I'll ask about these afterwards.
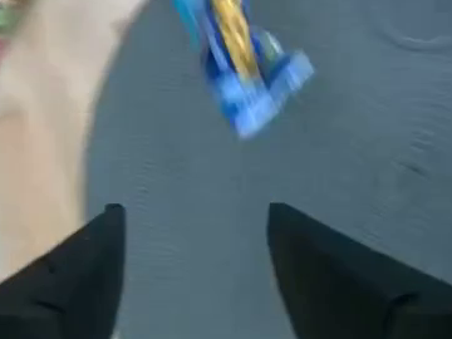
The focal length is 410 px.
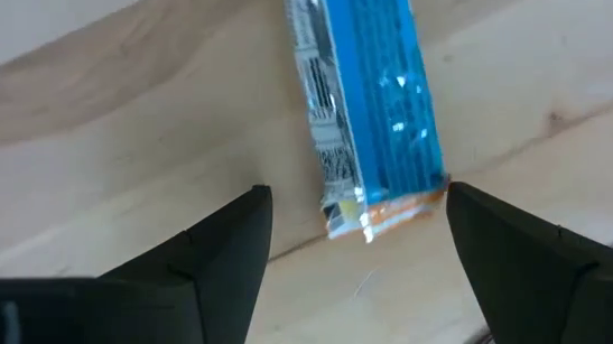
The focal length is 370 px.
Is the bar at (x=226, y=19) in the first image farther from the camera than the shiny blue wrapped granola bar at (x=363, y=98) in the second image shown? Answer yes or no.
yes
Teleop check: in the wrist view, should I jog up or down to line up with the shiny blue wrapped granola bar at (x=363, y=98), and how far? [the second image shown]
up by 1.4 in
